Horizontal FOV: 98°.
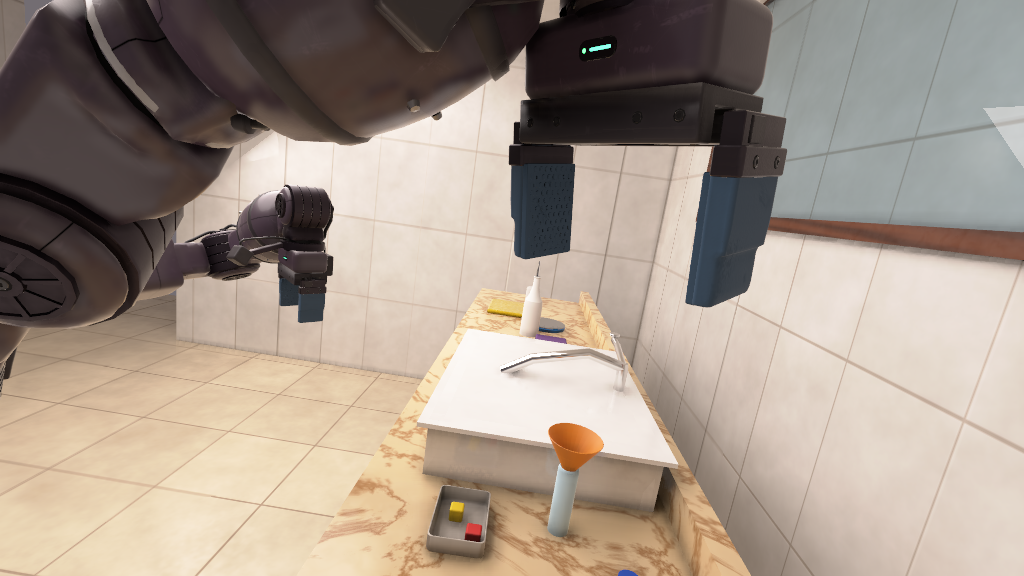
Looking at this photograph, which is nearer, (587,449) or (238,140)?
(238,140)

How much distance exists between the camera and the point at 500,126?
3.194 meters

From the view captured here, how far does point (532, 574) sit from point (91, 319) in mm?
734

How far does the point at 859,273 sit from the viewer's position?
1.258 meters

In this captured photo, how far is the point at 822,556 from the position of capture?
4.048 ft

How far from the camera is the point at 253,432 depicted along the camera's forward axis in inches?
100.62

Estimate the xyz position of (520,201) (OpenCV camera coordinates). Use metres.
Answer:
(0.005, -0.047, 0.243)

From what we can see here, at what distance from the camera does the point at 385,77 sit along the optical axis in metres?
0.170

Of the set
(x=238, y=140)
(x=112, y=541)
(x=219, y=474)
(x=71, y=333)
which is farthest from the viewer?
(x=71, y=333)

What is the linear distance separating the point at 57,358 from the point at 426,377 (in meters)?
3.256

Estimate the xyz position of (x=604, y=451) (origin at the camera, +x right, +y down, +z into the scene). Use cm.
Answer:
(18.9, 33.4, 91.7)

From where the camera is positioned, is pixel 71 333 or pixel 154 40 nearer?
pixel 154 40

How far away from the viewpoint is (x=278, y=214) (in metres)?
0.732

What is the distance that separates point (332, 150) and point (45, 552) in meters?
2.605

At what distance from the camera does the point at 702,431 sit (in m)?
2.090

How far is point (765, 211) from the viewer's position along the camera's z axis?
0.181 meters

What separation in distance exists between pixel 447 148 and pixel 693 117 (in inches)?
128.74

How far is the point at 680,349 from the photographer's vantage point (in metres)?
2.526

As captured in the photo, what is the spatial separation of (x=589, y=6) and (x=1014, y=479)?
1167mm

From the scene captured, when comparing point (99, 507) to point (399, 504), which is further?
point (99, 507)

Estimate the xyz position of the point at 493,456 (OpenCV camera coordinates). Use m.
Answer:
(-0.039, 0.357, 0.950)

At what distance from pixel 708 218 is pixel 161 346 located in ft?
14.324

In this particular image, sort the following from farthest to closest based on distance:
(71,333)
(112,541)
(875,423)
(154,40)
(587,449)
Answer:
(71,333) → (112,541) → (875,423) → (587,449) → (154,40)
